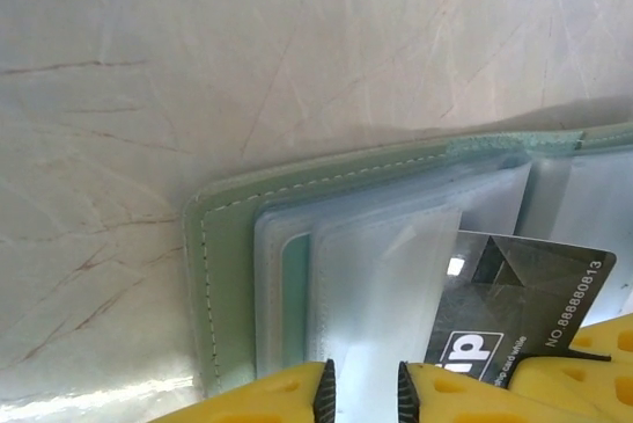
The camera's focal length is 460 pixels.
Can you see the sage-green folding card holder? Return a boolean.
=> True
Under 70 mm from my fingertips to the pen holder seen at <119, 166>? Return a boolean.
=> I can't answer that: there isn't a pen holder in the photo.
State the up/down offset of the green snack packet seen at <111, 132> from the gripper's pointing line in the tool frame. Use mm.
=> I can't answer that: there isn't a green snack packet in the photo.
